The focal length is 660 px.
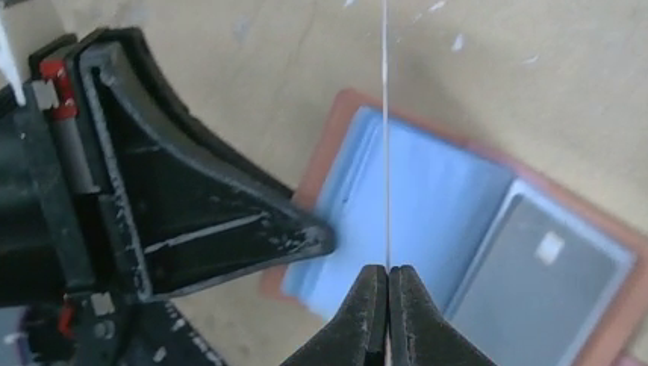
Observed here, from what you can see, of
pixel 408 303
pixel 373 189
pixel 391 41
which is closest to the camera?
pixel 408 303

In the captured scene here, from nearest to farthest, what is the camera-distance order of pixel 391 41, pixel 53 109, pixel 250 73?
pixel 53 109 < pixel 391 41 < pixel 250 73

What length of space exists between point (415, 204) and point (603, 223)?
0.077 metres

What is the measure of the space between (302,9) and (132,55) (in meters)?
0.117

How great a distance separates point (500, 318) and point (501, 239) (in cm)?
3.4

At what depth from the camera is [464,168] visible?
0.886 feet

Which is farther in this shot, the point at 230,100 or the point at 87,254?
the point at 230,100

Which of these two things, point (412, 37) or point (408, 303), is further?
point (412, 37)

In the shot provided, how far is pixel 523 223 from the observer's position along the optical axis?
0.882 ft

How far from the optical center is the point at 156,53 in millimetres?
452

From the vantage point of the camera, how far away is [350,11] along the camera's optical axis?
33.7 centimetres

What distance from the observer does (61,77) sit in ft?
0.766

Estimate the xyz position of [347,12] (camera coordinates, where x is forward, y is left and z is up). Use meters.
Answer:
(0.338, -0.013, 0.086)

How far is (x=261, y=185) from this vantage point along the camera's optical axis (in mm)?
273

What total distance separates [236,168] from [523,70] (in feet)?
0.412

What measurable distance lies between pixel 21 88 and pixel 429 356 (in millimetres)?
189

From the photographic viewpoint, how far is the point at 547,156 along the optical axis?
0.863 ft

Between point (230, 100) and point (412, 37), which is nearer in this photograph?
point (412, 37)

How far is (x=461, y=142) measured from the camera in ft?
0.956

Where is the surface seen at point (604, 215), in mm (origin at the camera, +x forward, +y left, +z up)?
(246, -110, -13)

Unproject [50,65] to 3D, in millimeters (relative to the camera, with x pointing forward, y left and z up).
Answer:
(232, 90, 39)

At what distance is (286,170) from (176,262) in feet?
0.349

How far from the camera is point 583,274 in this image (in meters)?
0.251
